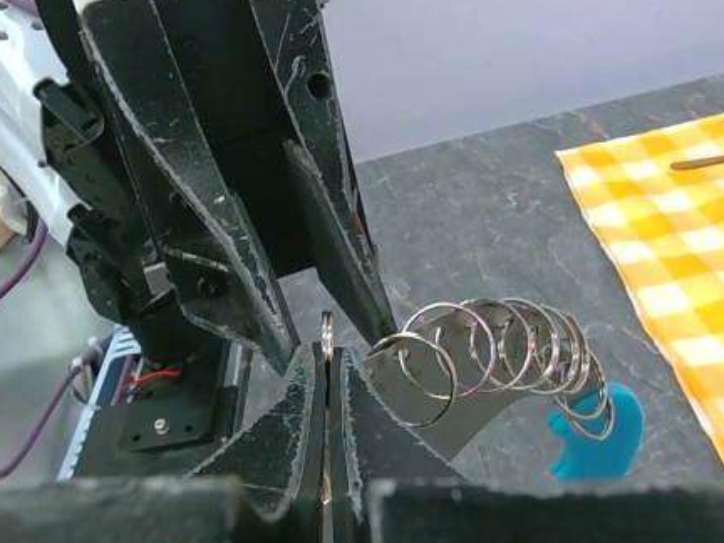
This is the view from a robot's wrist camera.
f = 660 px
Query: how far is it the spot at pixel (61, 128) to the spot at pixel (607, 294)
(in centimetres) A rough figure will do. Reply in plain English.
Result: Between the spot at pixel (61, 128) and the spot at pixel (607, 294), the distance is 36 cm.
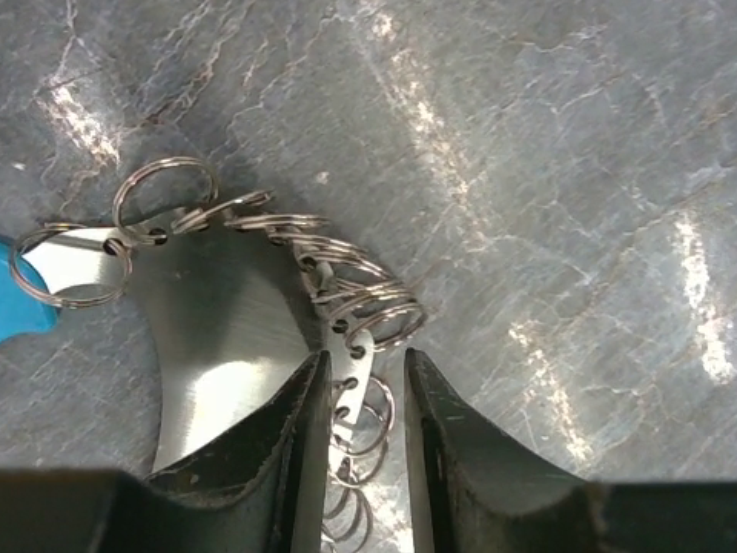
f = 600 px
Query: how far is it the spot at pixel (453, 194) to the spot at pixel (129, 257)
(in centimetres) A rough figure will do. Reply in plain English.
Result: Between the spot at pixel (453, 194) and the spot at pixel (129, 257), the distance is 8 cm.
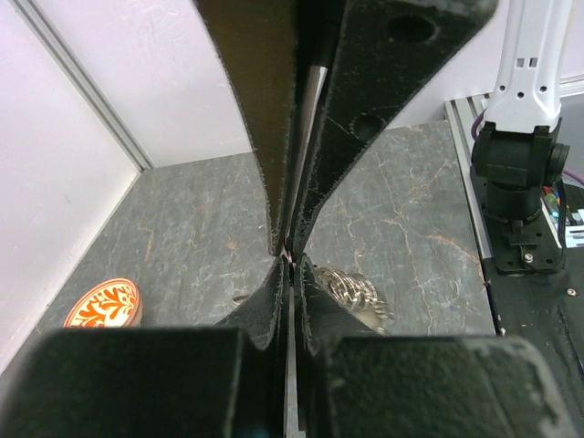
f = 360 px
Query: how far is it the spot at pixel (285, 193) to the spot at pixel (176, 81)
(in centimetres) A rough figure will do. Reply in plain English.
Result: Between the spot at pixel (285, 193) and the spot at pixel (176, 81), the distance is 73 cm.
